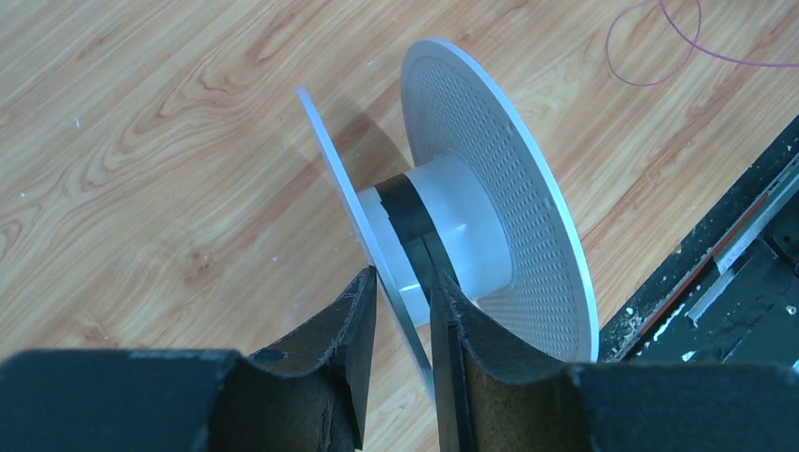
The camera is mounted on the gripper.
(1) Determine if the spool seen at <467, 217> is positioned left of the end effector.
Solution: no
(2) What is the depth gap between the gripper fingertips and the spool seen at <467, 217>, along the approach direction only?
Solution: 4.0cm
